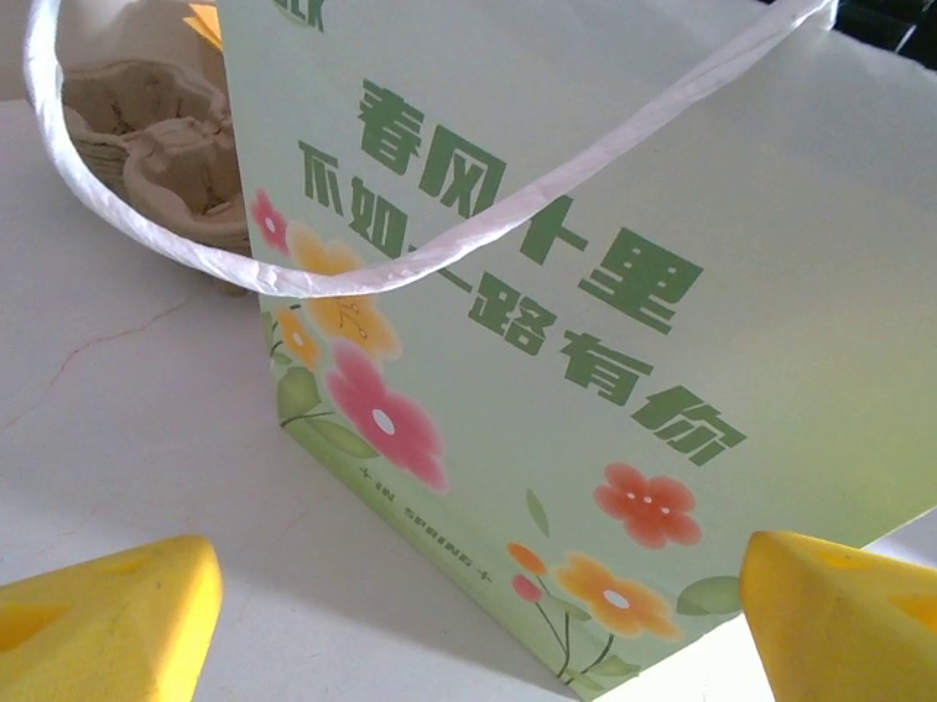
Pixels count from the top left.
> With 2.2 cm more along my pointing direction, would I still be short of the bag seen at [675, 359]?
yep
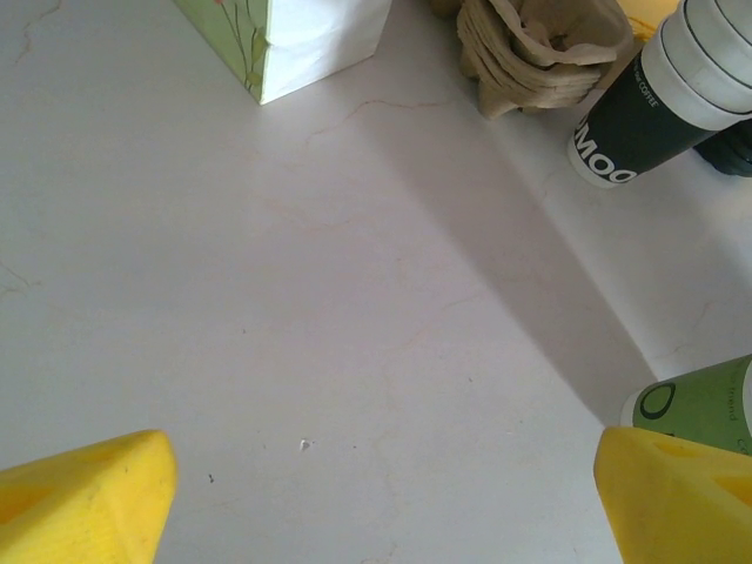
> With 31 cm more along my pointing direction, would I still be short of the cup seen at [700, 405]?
nope
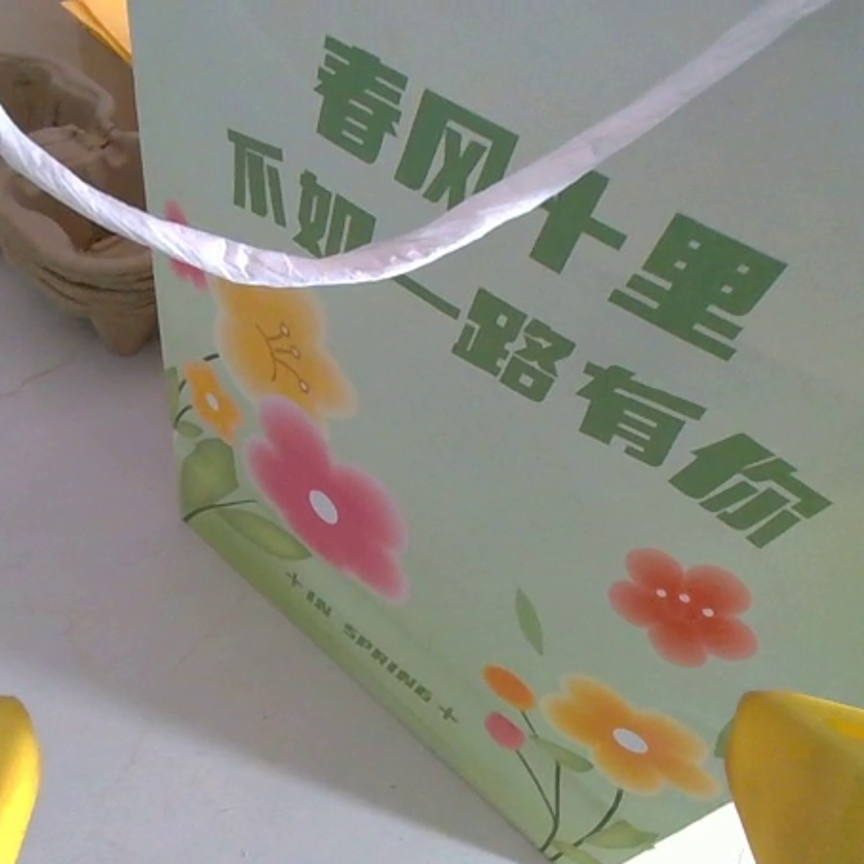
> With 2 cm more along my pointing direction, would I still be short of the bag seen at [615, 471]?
yep
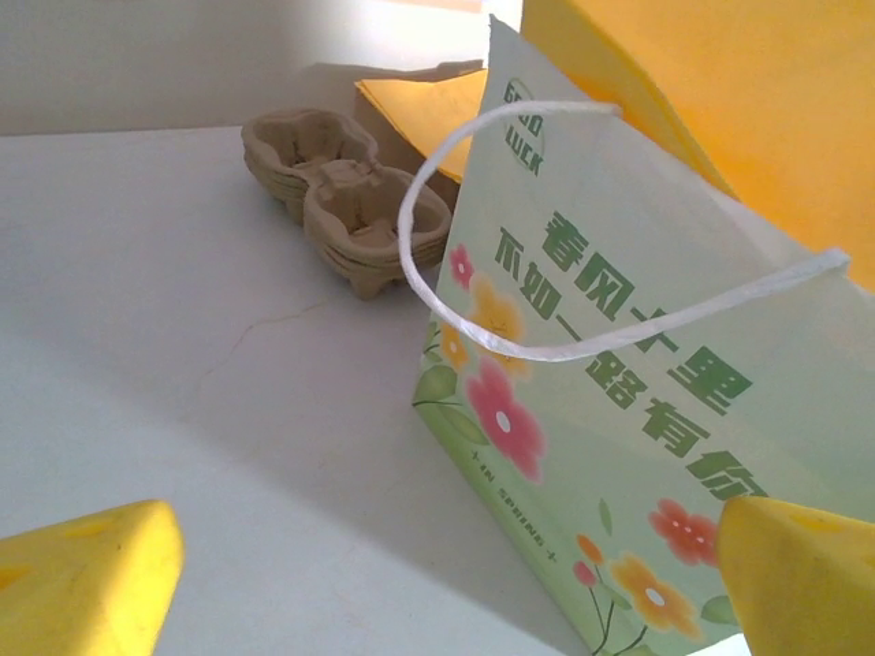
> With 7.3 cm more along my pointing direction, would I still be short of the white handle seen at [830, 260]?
nope
